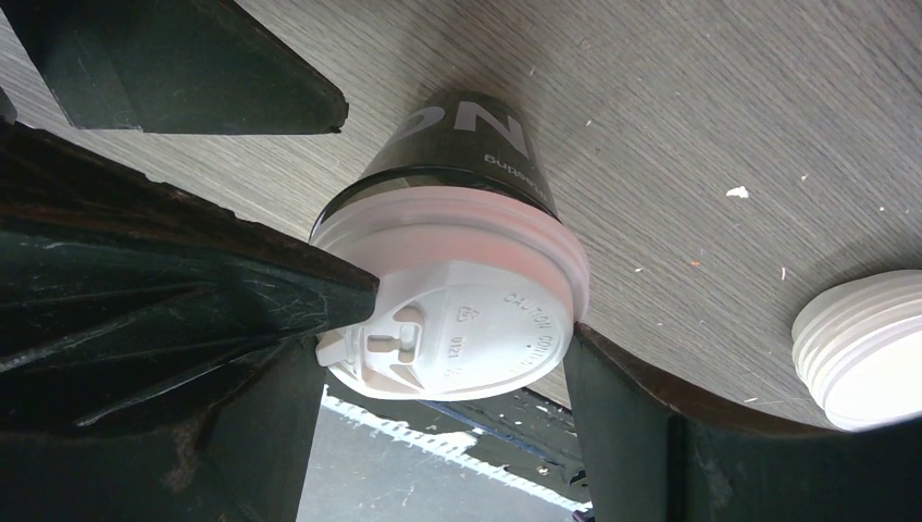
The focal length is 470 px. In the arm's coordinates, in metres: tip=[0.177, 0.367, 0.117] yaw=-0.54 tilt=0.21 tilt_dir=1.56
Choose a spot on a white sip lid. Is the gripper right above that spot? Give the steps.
White sip lid: at (478, 263)
Spot straight below the gripper: (445, 323)
Gap right in the picture ≈ 0.010 m
Gap up in the picture ≈ 0.039 m
Picture right, in the arm's axes = (cos(yaw), sin(yaw)) = (cos(-0.54), sin(-0.54)) = (0.858, -0.514)
Picture up, in the arm's axes = (-sin(yaw), cos(yaw)) = (0.514, 0.858)
Move = gap right * picture right + gap up * picture up = 0.010 * (0.858, -0.514) + 0.039 * (0.514, 0.858) = (0.029, 0.028) m
New position = tip + move = (0.177, 0.367) + (0.029, 0.028) = (0.206, 0.395) m
Distance to move = sqrt(0.029^2 + 0.028^2) = 0.040 m
Lined up (within 0.02 m)? 0.040 >= 0.02, so no
